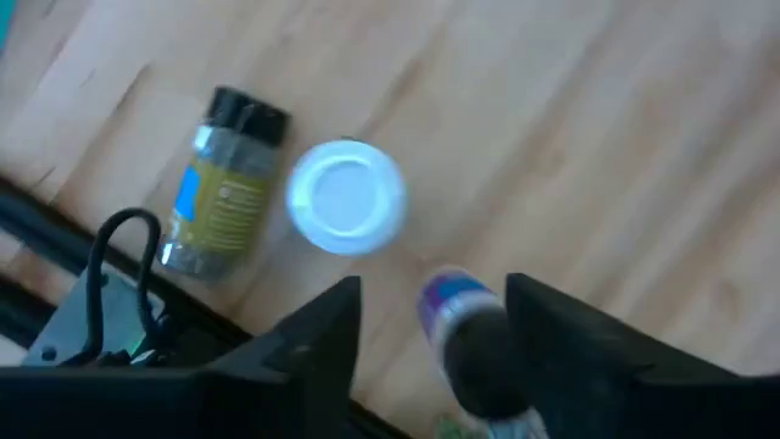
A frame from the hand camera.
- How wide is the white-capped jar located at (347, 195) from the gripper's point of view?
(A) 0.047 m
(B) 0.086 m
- (A)
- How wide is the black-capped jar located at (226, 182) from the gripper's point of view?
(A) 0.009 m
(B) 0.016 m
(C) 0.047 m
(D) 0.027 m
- (C)
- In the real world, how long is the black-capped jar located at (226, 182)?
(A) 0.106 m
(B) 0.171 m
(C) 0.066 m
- (A)
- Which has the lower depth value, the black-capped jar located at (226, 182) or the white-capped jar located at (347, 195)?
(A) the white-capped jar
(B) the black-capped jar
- (A)
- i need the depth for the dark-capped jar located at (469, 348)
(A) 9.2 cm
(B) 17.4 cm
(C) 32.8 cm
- (B)
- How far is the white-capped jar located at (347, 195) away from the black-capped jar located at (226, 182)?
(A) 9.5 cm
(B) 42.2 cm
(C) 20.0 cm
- (A)
